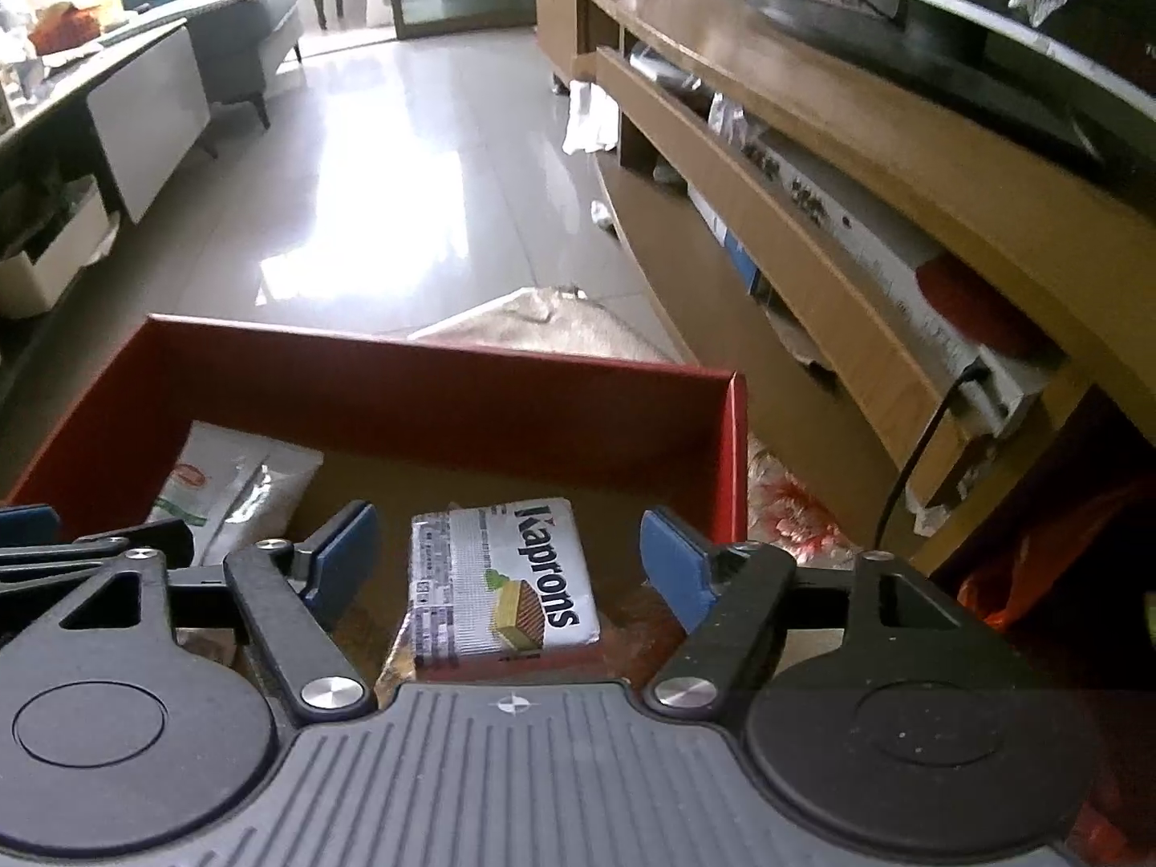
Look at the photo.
1. will need to grip the white printed wrapper @ (498, 577), how wide is it
Report lengths in inches. Reply in plain English.
The white printed wrapper @ (498, 577) measures 2 inches across.
2. How far does the camera sit from the white packet @ (235, 486) (inches)? Reply in plain English.
From the lens, the white packet @ (235, 486) is about 9 inches away.
3. How far into the scene is the white printed wrapper @ (498, 577), counting from the camera (inches)? Reply in plain English.
The camera's distance to the white printed wrapper @ (498, 577) comes out to 7 inches.
